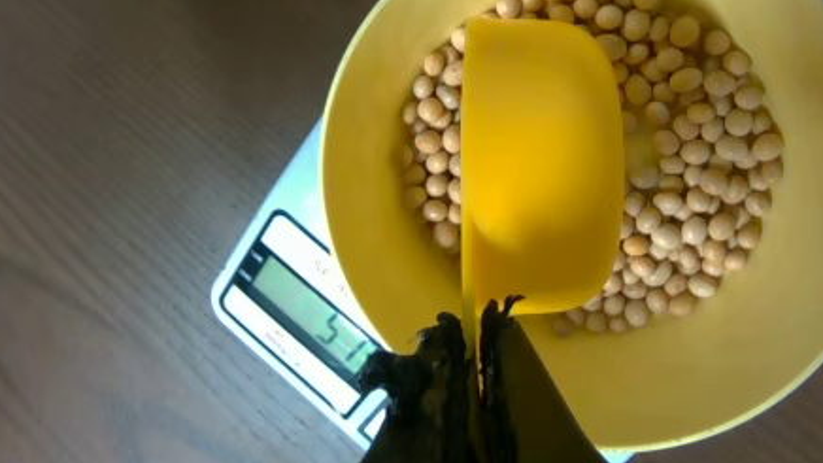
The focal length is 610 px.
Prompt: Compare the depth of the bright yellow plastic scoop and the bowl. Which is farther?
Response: bowl

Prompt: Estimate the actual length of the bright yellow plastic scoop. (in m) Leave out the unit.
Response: 0.058

